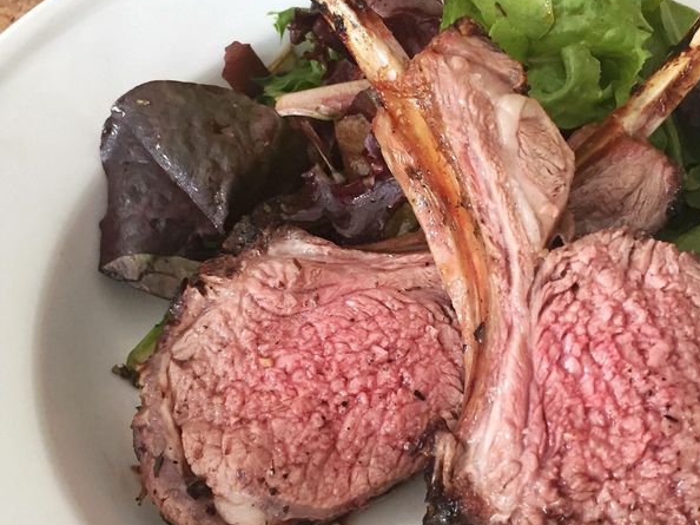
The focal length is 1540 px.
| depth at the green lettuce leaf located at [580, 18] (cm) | 30.3 |
